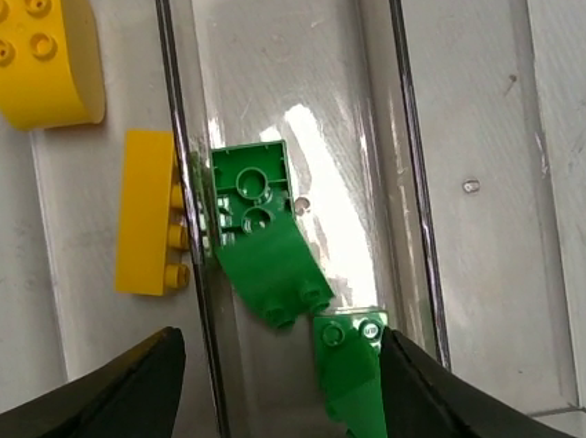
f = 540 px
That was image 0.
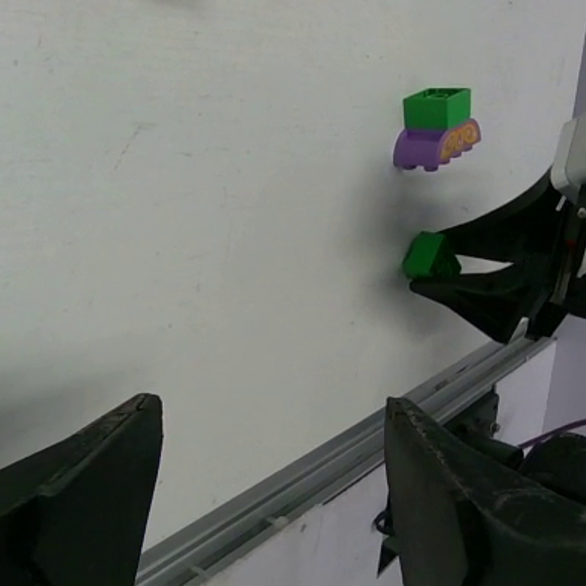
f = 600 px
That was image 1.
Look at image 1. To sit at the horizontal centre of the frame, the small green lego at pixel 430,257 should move left.
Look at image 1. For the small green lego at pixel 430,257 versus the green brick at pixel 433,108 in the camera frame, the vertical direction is down.
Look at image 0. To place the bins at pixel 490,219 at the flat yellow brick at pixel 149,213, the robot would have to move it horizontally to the left in the image.
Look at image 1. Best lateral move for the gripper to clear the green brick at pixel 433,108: left.
